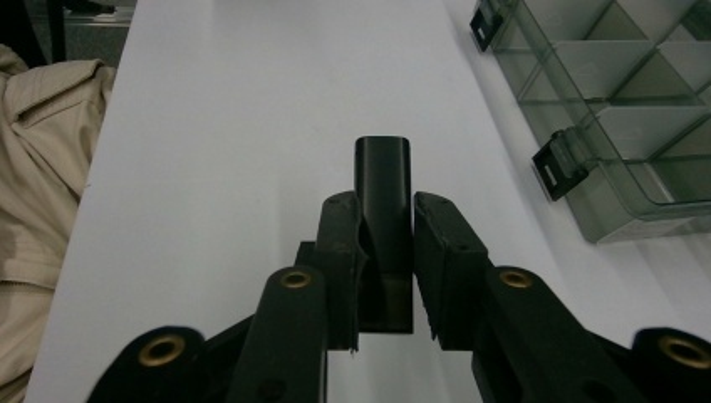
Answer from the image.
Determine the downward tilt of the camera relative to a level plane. Around 59 degrees
